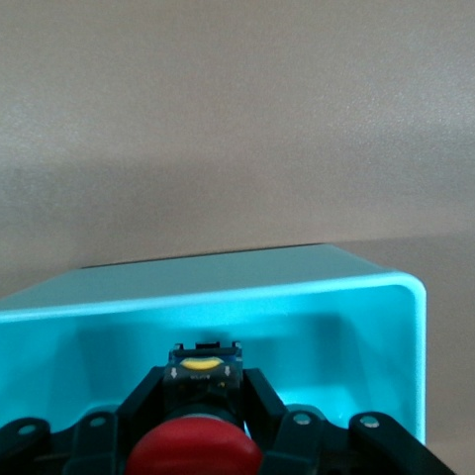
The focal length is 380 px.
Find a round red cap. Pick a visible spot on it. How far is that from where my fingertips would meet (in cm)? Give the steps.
Where the fingertips would meet: pixel (207, 386), depth ≈ 16.4 cm
Round red cap: pixel (194, 450), depth ≈ 10.0 cm
Forward = object depth − fingertip depth = 10.0 − 16.4 = -6.4 cm
Right of the fingertips ≈ 0.1 cm
Down from the fingertips ≈ -0.8 cm
Distance = √(forward² + right² + down²) = √((-6.4)² + 0.1² + (-0.8)²) = 6.5 cm
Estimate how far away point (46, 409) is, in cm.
15.6
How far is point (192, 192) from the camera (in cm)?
17.0
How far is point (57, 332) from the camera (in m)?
0.167
